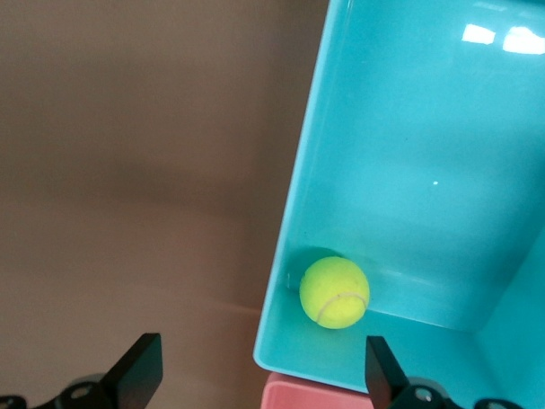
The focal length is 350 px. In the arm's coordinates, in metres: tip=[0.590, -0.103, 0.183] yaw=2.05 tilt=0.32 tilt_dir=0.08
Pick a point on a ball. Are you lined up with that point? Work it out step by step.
Ball: at (334, 293)
Going straight down, the gripper lands at: (290, 245)
Error right in the image ≈ 0.034 m
Error up in the image ≈ -0.060 m
Image right, in the arm's axes = (cos(yaw), sin(yaw)) = (cos(2.05), sin(2.05)) = (-0.461, 0.887)
Image up, in the arm's axes = (-sin(yaw), cos(yaw)) = (-0.887, -0.461)
Move = error right · image right + error up · image up = 0.034 · (-0.461, 0.887) + (-0.060) · (-0.887, -0.461) = (0.038, 0.058) m
New position = tip + move = (0.590, -0.103) + (0.038, 0.058) = (0.628, -0.045) m
Length of the move = √(0.038² + 0.058²) = 0.069 m
Lined up (within 0.02 m)? 0.069 ≥ 0.02, so no
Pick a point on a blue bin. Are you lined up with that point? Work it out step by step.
Blue bin: at (431, 180)
Going straight down, the gripper lands at: (290, 245)
Error right in the image ≈ 0.116 m
Error up in the image ≈ 0.026 m
Image right, in the arm's axes = (cos(yaw), sin(yaw)) = (cos(2.05), sin(2.05)) = (-0.461, 0.887)
Image up, in the arm's axes = (-sin(yaw), cos(yaw)) = (-0.887, -0.461)
Move = error right · image right + error up · image up = 0.116 · (-0.461, 0.887) + 0.026 · (-0.887, -0.461) = (-0.077, 0.091) m
New position = tip + move = (0.590, -0.103) + (-0.077, 0.091) = (0.513, -0.012) m
Length of the move = √((-0.077)² + 0.091²) = 0.119 m
Lined up (within 0.02 m)? 0.119 ≥ 0.02, so no
